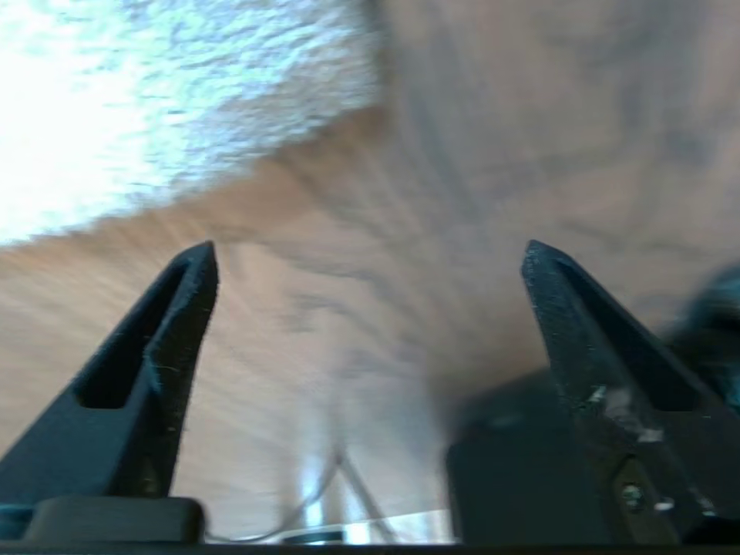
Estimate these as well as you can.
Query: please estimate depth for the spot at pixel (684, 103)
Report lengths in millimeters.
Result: Its depth is about 222 millimeters.
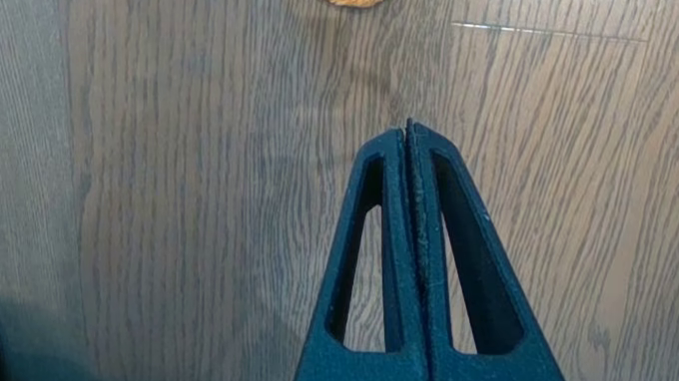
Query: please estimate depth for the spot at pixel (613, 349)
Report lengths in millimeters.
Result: Its depth is about 485 millimeters.
